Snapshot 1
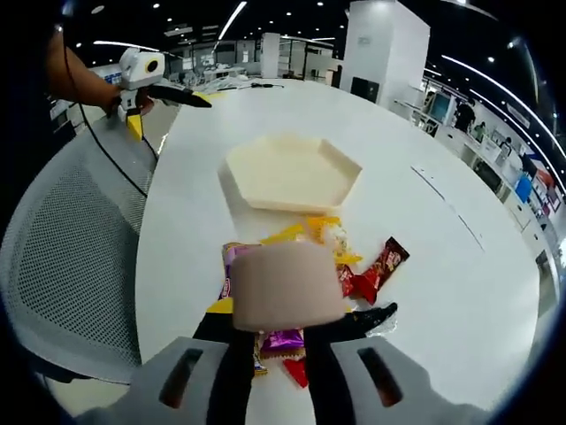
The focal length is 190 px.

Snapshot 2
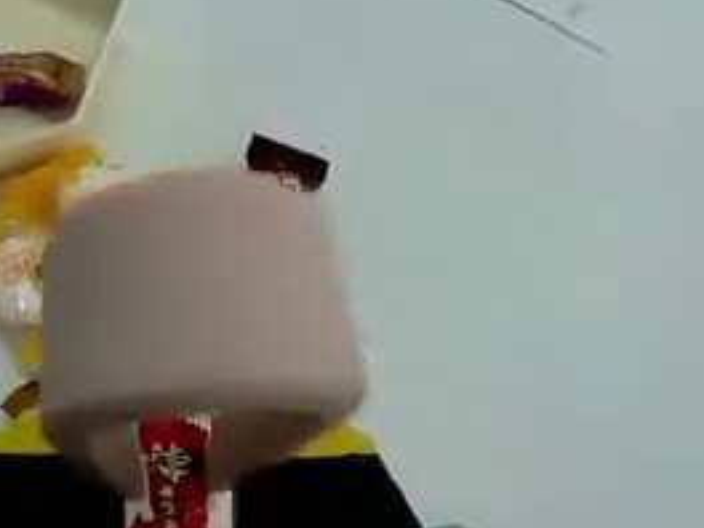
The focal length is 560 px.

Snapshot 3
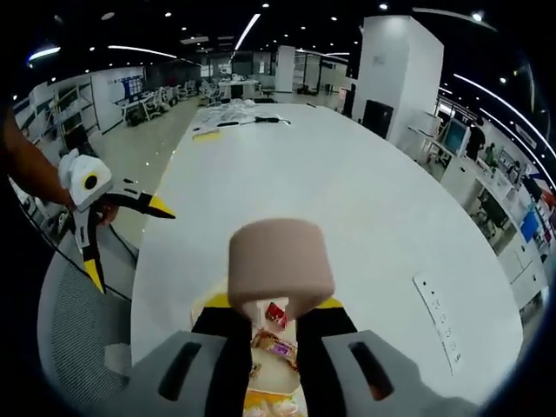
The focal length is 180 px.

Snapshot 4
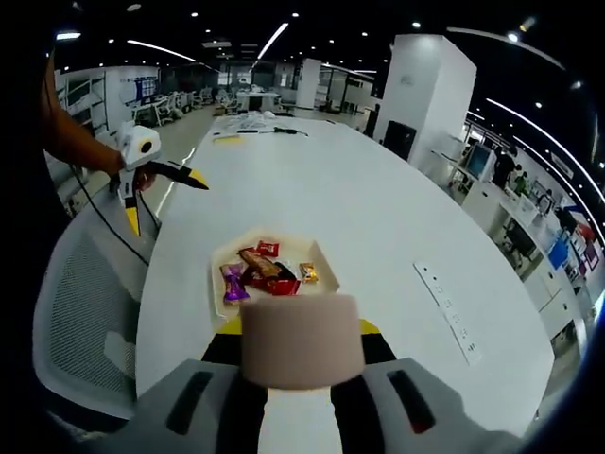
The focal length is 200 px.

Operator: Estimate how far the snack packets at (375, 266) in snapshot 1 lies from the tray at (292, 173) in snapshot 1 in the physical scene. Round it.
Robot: 19 cm.
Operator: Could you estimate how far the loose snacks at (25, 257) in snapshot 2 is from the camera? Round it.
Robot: 19 cm.
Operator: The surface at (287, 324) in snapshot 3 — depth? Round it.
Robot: 24 cm.
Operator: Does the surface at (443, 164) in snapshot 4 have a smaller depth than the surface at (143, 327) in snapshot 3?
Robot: Nope.
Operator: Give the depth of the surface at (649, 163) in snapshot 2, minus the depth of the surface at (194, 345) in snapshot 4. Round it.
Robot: 9 cm.
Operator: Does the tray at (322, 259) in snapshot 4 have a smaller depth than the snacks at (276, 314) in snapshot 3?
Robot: Nope.
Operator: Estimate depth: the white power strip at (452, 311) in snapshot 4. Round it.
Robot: 32 cm.
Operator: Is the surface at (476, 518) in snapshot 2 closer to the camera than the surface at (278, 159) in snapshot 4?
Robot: Yep.
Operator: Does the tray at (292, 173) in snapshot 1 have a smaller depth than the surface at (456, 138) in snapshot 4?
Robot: Yep.
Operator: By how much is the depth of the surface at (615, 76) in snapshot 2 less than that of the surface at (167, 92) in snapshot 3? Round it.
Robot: 436 cm.
